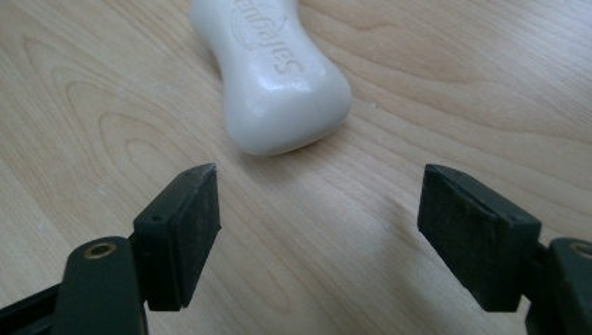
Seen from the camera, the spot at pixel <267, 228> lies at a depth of 12.3 cm.
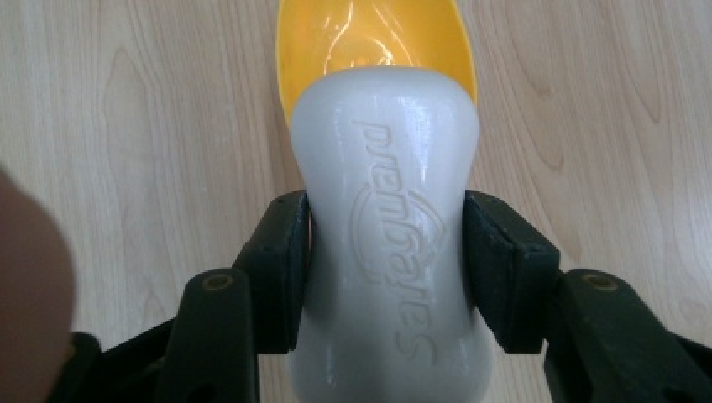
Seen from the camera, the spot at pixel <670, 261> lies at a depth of 19.9 cm.
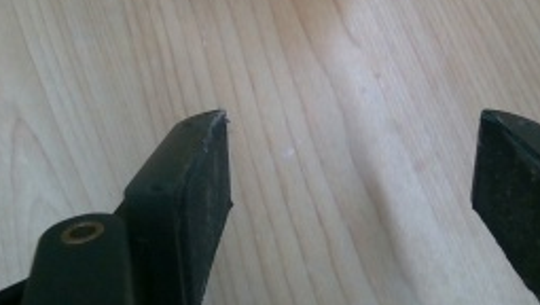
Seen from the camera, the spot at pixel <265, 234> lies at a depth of 16.6 cm.
